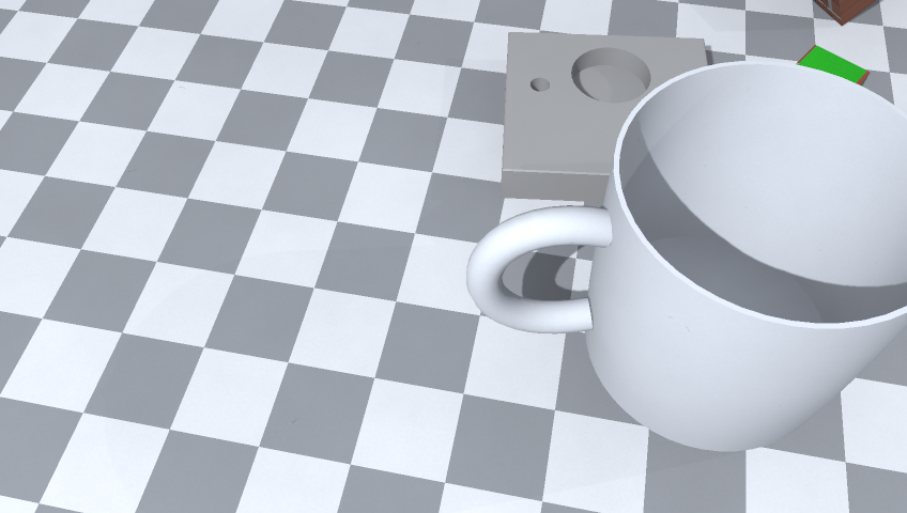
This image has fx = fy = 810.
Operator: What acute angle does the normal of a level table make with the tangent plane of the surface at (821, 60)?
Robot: 90 degrees
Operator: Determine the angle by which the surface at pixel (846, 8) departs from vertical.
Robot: 0 degrees
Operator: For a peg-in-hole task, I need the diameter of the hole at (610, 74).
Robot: 1.2 inches
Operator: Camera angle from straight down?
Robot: 34 degrees
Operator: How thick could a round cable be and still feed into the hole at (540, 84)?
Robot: 0.3 inches
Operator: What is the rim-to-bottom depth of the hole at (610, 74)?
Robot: 0.4 inches
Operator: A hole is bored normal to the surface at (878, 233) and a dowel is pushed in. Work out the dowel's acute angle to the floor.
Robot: 1 degree
